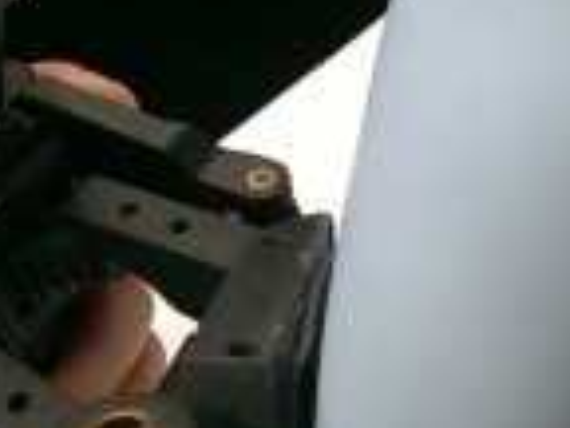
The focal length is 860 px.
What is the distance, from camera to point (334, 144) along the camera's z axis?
16.50 inches

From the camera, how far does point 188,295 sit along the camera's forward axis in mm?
152

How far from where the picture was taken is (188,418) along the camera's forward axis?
0.076 meters

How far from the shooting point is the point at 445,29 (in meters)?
0.048

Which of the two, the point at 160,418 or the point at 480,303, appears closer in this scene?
the point at 480,303

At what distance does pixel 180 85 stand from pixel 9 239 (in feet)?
3.156

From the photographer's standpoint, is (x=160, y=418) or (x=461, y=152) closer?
(x=461, y=152)

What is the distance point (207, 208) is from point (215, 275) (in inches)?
0.64

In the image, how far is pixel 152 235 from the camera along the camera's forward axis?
0.147m

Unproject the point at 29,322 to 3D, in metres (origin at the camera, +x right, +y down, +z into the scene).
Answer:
(-0.044, 0.020, 0.162)

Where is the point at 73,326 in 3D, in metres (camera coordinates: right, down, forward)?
(-0.042, 0.023, 0.182)

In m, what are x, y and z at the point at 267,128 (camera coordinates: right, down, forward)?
(-0.008, -0.046, 0.479)

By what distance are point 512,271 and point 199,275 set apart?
100 millimetres

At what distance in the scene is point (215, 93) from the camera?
112.1 cm

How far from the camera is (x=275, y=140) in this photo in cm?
46.0

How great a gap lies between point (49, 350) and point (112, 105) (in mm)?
52

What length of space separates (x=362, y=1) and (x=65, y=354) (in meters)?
1.054

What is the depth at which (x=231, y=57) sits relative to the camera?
3.645 ft

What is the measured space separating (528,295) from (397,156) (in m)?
0.012

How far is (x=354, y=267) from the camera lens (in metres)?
0.063
